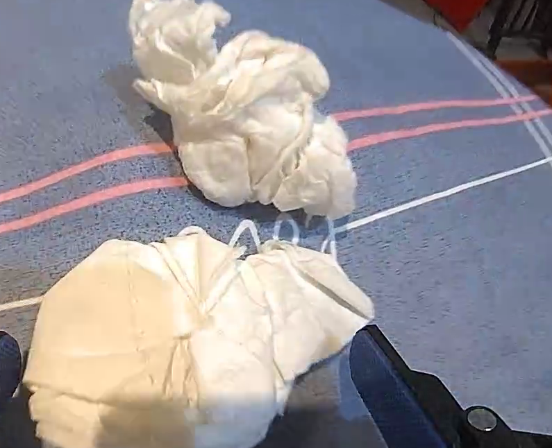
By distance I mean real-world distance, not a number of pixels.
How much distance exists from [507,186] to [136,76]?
182 millimetres

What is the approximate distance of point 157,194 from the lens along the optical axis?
0.485ft

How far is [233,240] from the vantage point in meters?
0.145

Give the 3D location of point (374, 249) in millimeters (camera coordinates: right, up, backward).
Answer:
(36, -9, -153)

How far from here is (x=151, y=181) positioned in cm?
15.0

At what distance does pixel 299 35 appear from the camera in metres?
0.214

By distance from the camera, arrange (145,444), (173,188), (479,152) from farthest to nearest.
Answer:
(479,152) → (173,188) → (145,444)

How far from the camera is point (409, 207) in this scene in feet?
0.541

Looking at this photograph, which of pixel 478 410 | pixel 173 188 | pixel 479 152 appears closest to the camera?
pixel 478 410

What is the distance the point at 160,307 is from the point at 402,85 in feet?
0.544

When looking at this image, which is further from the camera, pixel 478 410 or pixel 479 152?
pixel 479 152

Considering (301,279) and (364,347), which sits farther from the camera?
(301,279)

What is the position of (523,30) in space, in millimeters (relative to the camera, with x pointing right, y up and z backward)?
(995, 708, -1323)

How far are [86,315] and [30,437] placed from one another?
0.041 metres

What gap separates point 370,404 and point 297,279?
0.045m

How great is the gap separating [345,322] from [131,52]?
154 mm

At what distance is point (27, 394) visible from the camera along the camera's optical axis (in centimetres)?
10.1

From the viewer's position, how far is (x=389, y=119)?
0.190 metres

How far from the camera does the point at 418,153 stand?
0.597ft

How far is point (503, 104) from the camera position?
0.224 m

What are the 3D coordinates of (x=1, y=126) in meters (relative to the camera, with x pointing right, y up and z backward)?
(-0.113, 0.042, -0.149)

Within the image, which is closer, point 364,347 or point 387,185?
point 364,347

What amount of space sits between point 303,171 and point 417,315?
0.066 metres
